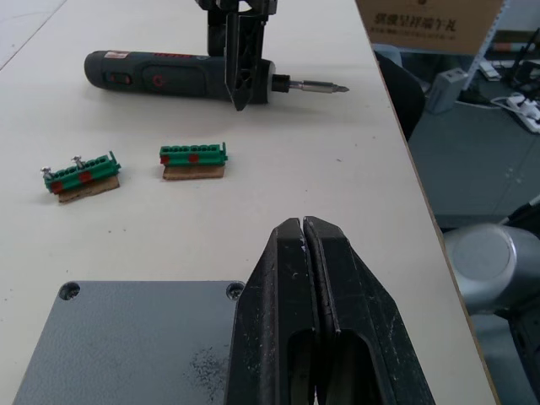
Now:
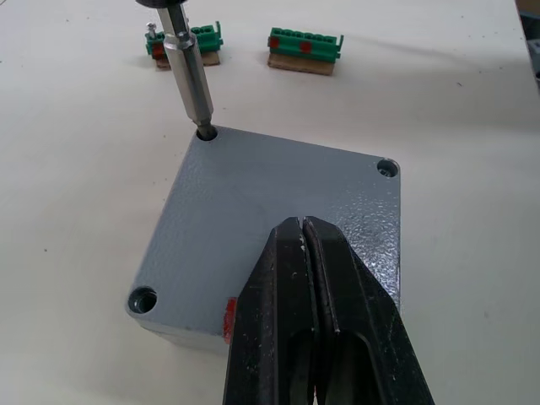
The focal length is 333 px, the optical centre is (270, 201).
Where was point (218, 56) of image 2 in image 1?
[118, 180]
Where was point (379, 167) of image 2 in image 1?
[231, 289]
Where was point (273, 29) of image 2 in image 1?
[162, 148]
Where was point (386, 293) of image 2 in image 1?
on the gripper
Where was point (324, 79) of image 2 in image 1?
[217, 181]
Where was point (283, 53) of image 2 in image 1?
[176, 165]
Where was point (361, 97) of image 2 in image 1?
[251, 192]
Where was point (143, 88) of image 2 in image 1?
[46, 225]
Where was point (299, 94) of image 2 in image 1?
[194, 201]
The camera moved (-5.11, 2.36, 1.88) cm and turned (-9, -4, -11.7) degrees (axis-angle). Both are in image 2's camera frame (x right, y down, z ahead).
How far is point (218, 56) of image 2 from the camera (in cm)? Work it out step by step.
Same point in image 1: (118, 180)
Lens distortion: small
Corrected for the turn = (118, 180) rotated by (9, 4, 11.7) degrees = (154, 100)
Disparity in x = 154 - 218 = -64 px
Pixels from centre = 154 - 270 = -116 px
Depth = (focal length * move right - pixels from centre * move ahead) / disparity = (333 * (-5.11) - (-116) * 1.88) / (-64) = (-1701.63 - (-218.08)) / (-64) = -1483.55 / (-64) = 23.2 cm
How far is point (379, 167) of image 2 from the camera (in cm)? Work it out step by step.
Same point in image 1: (231, 289)
Lens distortion: small
Corrected for the turn = (231, 289) rotated by (9, 4, 11.7) degrees = (244, 228)
Disparity in x = 244 - 379 = -135 px
Pixels from centre = 244 - 270 = -26 px
Depth = (focal length * move right - pixels from centre * move ahead) / disparity = (333 * (-5.11) - (-26) * 1.88) / (-135) = (-1701.63 - (-48.88)) / (-135) = -1652.75 / (-135) = 12.2 cm
